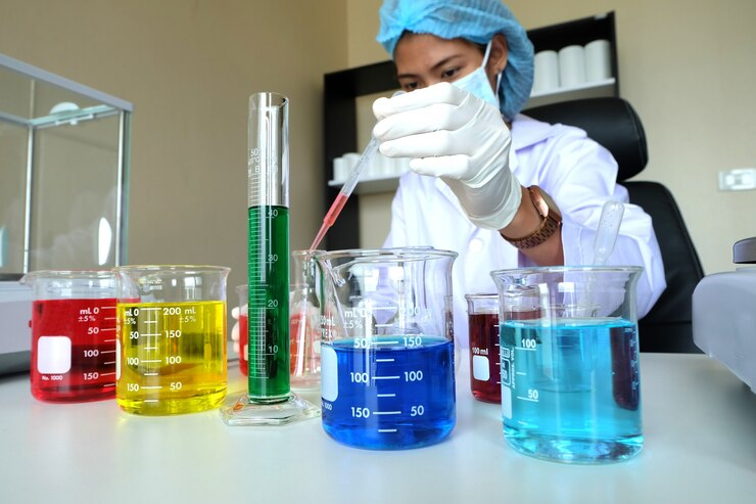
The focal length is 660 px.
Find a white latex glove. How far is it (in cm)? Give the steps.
Location: (454, 147)
Opposite edges: (393, 96), (518, 207)
Size in pixels = sqrt((518 - 393)**2 + (207 - 96)**2) = 167 px
Real size ~ 12.8 cm
Distance from the camera = focal length * real size / size in pixels = 660 * 12.8 / 167 = 50.6 cm
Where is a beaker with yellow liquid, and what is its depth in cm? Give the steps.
Location: (171, 338)
Opposite edges: (168, 414), (174, 266)
Size in pixels = sqrt((174 - 168)**2 + (414 - 266)**2) = 148 px
Real size ~ 9.8 cm
Distance from the camera = focal length * real size / size in pixels = 660 * 9.8 / 148 = 43.7 cm
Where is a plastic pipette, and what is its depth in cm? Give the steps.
Location: (345, 191)
Opposite edges: (311, 249), (375, 139)
Size in pixels = sqrt((375 - 311)**2 + (249 - 139)**2) = 127 px
Real size ~ 9.2 cm
Distance from the camera = focal length * real size / size in pixels = 660 * 9.2 / 127 = 47.8 cm
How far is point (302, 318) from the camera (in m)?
0.534
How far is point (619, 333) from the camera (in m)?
0.332
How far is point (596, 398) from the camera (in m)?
0.324
